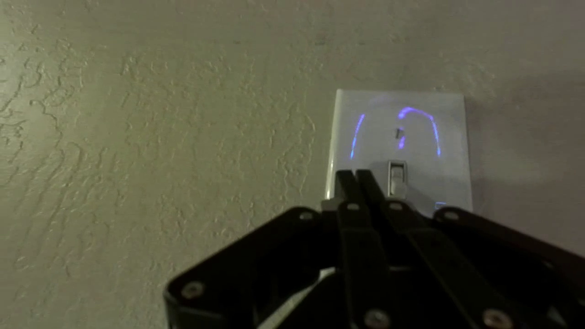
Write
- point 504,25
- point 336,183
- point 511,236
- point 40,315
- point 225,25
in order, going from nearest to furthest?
1. point 511,236
2. point 336,183
3. point 40,315
4. point 504,25
5. point 225,25

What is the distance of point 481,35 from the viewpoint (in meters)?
0.231

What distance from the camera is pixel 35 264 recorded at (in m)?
0.210

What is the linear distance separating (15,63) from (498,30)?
0.379 meters

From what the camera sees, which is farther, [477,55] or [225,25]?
[225,25]

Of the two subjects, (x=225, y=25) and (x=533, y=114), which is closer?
(x=533, y=114)

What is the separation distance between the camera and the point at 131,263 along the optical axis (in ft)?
0.658

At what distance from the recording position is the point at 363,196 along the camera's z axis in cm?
14.9

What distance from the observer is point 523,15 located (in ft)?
0.764

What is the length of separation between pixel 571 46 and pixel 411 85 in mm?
105

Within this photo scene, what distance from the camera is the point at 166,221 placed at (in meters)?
0.207

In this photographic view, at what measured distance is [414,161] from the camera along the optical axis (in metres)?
0.205

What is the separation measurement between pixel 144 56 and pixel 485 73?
25.1 cm

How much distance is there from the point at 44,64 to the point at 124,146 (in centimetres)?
12.2

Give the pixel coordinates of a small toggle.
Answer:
(397, 180)

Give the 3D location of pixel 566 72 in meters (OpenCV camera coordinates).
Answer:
(0.172, -0.059, 0.212)

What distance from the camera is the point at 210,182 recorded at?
21.4cm

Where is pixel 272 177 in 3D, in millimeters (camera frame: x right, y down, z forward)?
(-14, 7, 210)
